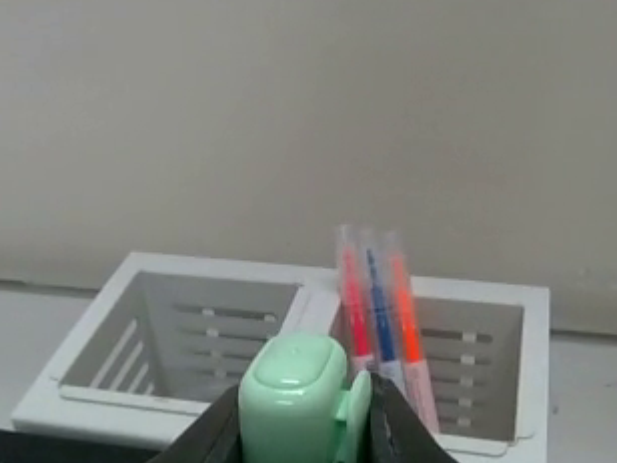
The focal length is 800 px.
Looking through the camera, the spot at pixel column 533, row 173 is about 466 mm away.
From the look of it, the spot at pixel column 191, row 247 is 558 mm from the camera.
Straight-line distance, the spot at pixel column 239, row 307 to the spot at pixel column 419, row 183: 182 mm.
The distance between the lens and the spot at pixel column 13, row 55 is 507 mm.
Relative to the camera, the spot at pixel column 239, row 307 sits at a depth of 347 mm.
The estimated depth of the spot at pixel column 505, row 389 from the camera is 333 mm.
